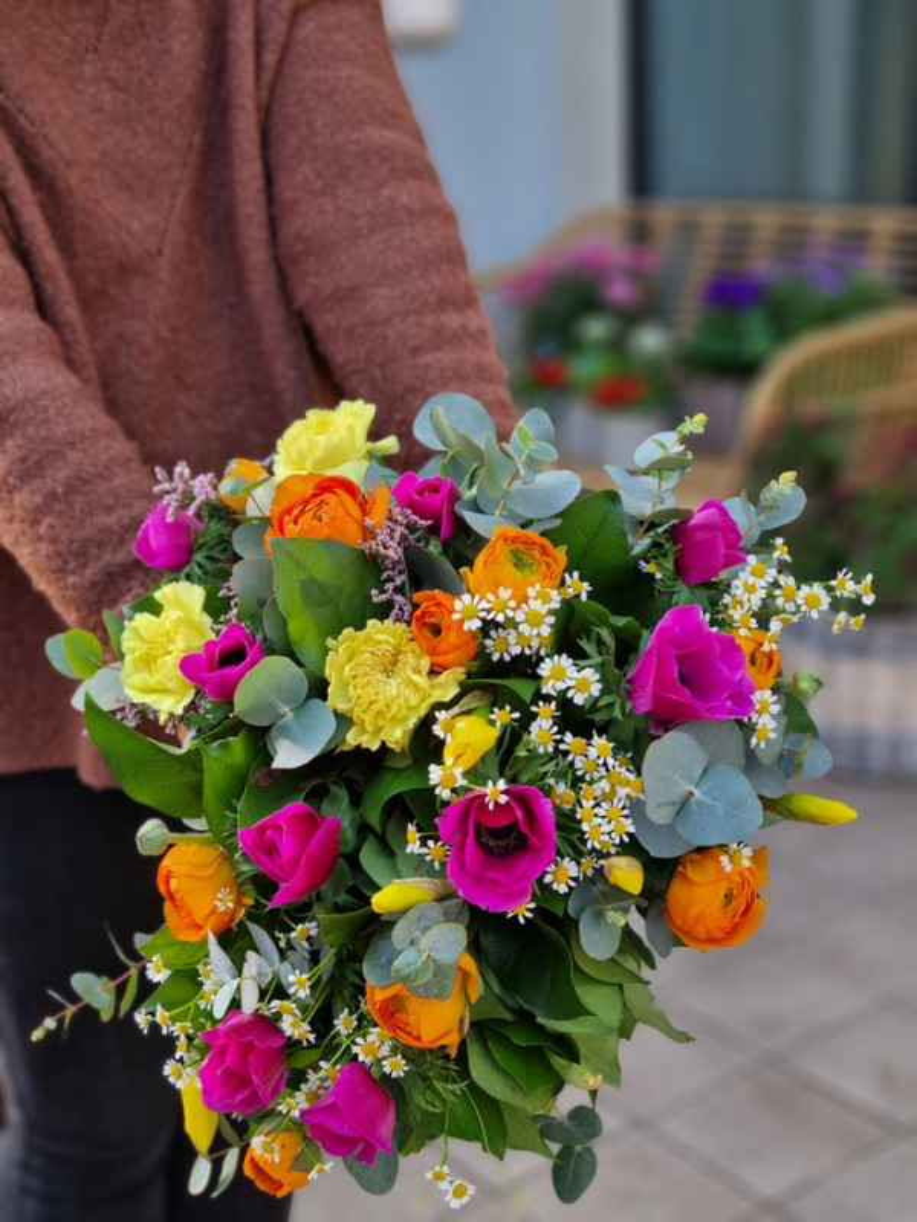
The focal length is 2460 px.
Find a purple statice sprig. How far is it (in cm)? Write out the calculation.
Pixel: (393, 556)
Opposite edges: (393, 620), (395, 501)
Size in pixels = √((395 − 393)² + (620 − 501)²) = 119 px
Physical size ≈ 5.6 cm
Depth = focal length × physical size / size in pixels = 2460 × 5.6 / 119 = 115.8 cm
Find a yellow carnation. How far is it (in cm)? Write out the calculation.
Pixel: (165, 648)
Opposite edges: (147, 704), (185, 582)
Size in pixels = √((185 − 147)² + (704 − 582)²) = 128 px
Physical size ≈ 6.2 cm
Depth = focal length × physical size / size in pixels = 2460 × 6.2 / 128 = 119.2 cm
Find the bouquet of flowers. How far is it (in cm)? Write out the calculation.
Pixel: (440, 779)
Opposite edges: (202, 1189), (691, 419)
Size in pixels = √((691 − 202)² + (1189 − 419)²) = 912 px
Physical size ≈ 42.5 cm
Depth = focal length × physical size / size in pixels = 2460 × 42.5 / 912 = 114.6 cm
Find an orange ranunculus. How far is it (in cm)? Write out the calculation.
Pixel: (324, 509)
Opposite edges: (271, 510), (387, 507)
Size in pixels = √((387 − 271)² + (510 − 507)²) = 116 px
Physical size ≈ 5.5 cm
Depth = focal length × physical size / size in pixels = 2460 × 5.5 / 116 = 116.6 cm
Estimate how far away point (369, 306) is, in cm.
143.1
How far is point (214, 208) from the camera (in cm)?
148.7
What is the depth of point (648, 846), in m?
1.125
